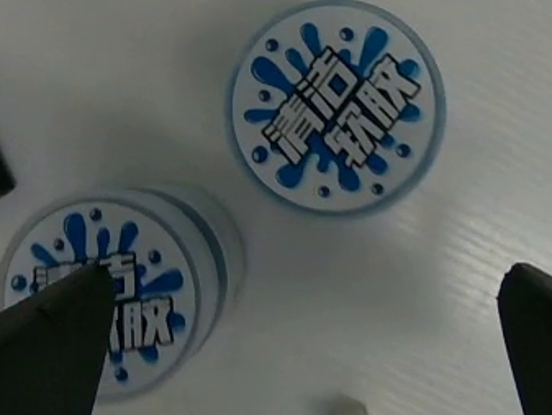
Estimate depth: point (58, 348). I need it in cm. Around 11.8 cm.
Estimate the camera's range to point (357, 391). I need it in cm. Around 25.7 cm.
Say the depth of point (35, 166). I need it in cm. Around 26.5 cm.
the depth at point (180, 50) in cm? Around 25.6 cm.
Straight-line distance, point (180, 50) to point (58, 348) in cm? Around 16.3 cm.
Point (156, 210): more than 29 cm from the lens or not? No.
